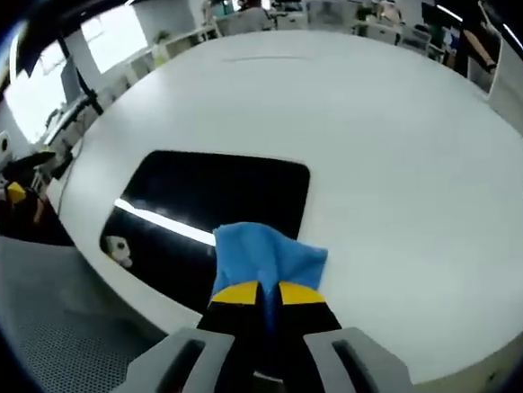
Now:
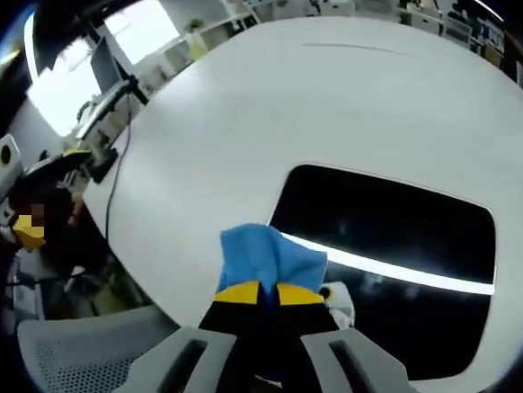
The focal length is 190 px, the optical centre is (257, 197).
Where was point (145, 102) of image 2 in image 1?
[100, 113]
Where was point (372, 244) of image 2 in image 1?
[168, 191]
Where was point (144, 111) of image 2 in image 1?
[98, 120]
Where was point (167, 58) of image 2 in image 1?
[133, 69]
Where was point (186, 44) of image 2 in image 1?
[151, 55]
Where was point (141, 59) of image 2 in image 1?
[109, 69]
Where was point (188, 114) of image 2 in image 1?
[117, 126]
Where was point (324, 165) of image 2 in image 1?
[166, 150]
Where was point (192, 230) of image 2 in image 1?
[97, 197]
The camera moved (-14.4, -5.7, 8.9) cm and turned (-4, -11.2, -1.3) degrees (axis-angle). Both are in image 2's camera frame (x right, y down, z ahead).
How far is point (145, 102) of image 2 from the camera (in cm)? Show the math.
Match in image 1: (100, 113)
Lens distortion: too large to triangulate
Estimated depth ~ 69.6 cm
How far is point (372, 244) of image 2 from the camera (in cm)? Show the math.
Match in image 1: (168, 191)
Lens distortion: too large to triangulate
Estimated depth ~ 11.9 cm
